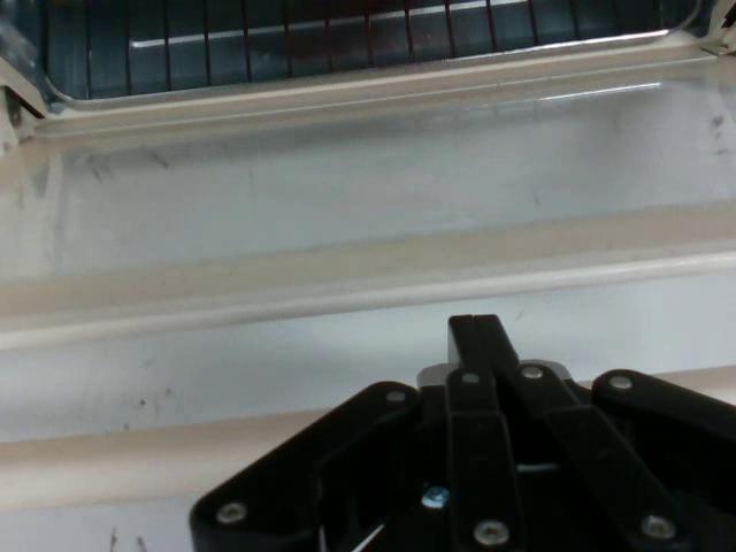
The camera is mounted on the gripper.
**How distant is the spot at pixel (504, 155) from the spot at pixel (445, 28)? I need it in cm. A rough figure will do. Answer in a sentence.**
distance from the spot at pixel (445, 28) to the spot at pixel (504, 155) is roughly 9cm

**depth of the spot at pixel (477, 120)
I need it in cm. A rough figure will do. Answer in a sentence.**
The spot at pixel (477, 120) is at a depth of 44cm.

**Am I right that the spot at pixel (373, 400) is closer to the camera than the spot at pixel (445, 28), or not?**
Yes.

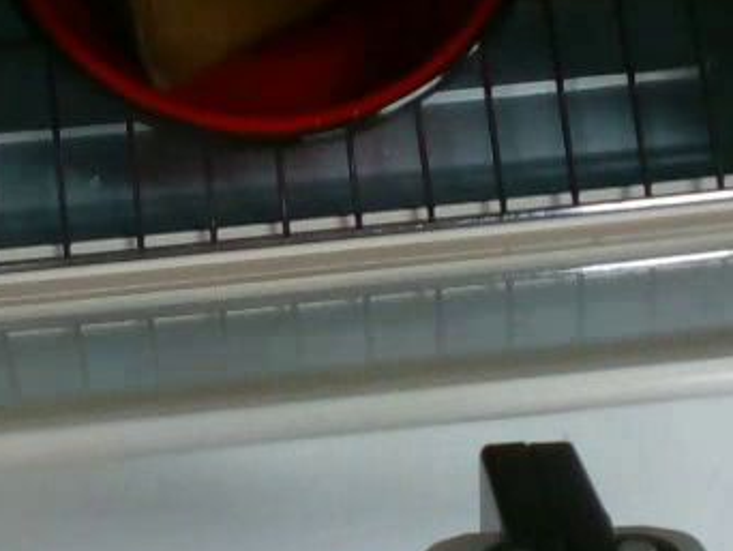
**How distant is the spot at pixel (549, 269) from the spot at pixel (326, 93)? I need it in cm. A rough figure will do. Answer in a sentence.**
distance from the spot at pixel (326, 93) to the spot at pixel (549, 269) is roughly 9cm

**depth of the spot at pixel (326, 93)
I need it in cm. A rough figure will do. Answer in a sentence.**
The spot at pixel (326, 93) is at a depth of 41cm.

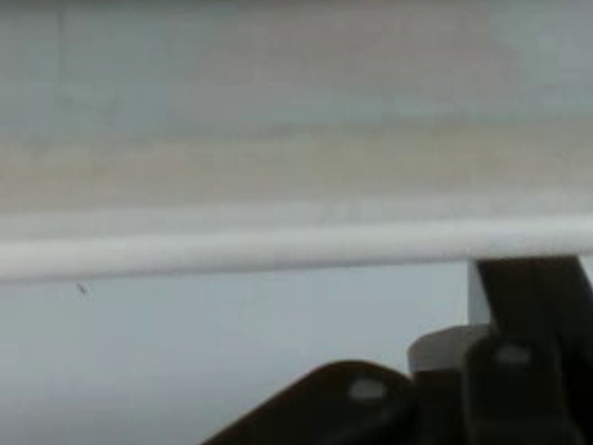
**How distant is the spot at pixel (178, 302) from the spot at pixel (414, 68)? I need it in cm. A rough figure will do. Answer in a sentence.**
distance from the spot at pixel (414, 68) to the spot at pixel (178, 302) is roughly 10cm

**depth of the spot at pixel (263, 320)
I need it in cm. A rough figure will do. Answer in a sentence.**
The spot at pixel (263, 320) is at a depth of 36cm.

